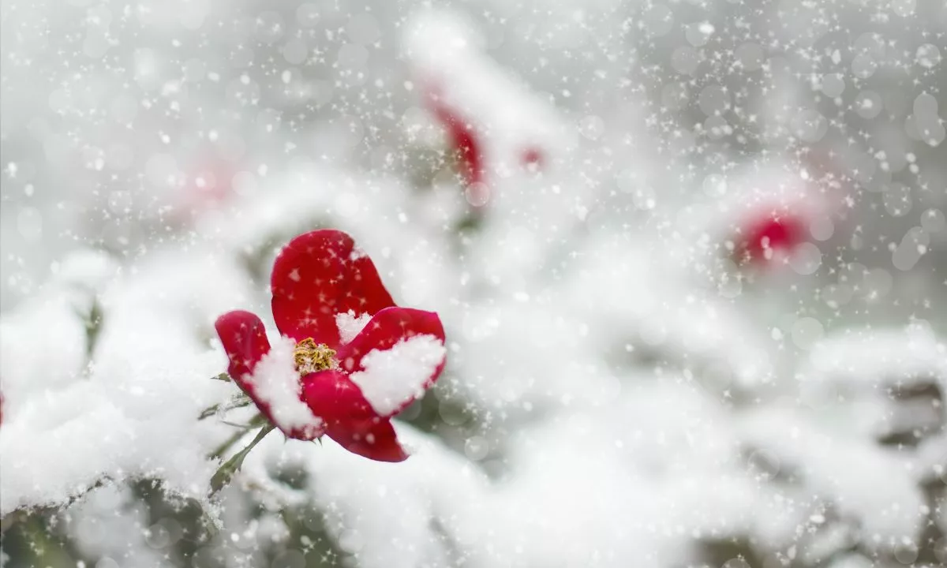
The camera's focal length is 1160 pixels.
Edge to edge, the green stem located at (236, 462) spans three millimetres.
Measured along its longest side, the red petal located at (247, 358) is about thirty-five millimetres.
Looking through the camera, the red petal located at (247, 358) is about two hundred eighty-six millimetres away.
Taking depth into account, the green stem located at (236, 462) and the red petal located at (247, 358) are thirty-seven millimetres apart.
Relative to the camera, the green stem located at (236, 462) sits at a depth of three hundred seven millimetres.
